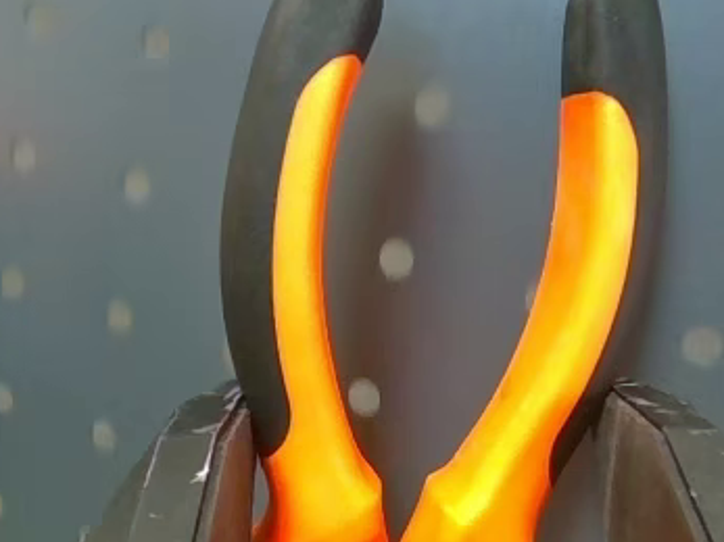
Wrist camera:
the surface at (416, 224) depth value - 139 millimeters
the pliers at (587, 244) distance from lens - 123 millimeters
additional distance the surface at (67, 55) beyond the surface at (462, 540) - 38 millimeters
